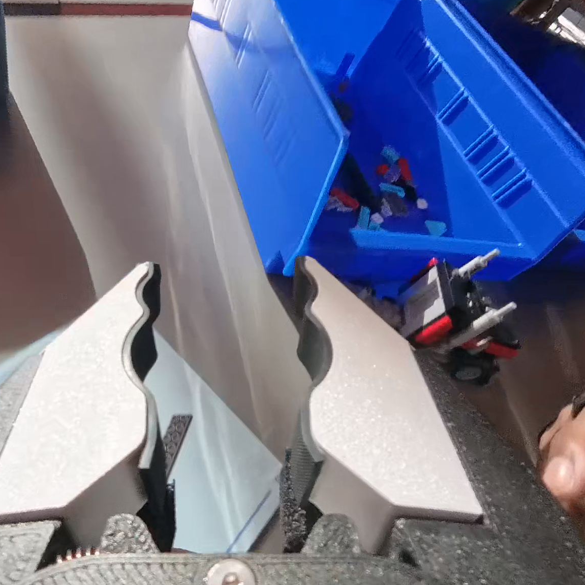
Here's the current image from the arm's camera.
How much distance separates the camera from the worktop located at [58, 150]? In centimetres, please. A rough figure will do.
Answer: It's about 23 centimetres away.
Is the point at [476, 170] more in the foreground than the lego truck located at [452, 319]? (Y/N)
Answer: N.
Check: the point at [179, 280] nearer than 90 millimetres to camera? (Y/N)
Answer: N.
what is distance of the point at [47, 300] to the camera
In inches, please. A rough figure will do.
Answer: Somewhere near 7 inches.
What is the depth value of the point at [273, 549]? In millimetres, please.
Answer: The point at [273, 549] sits about 171 millimetres away.
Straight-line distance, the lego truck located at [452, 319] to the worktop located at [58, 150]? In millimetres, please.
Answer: It's about 248 millimetres.
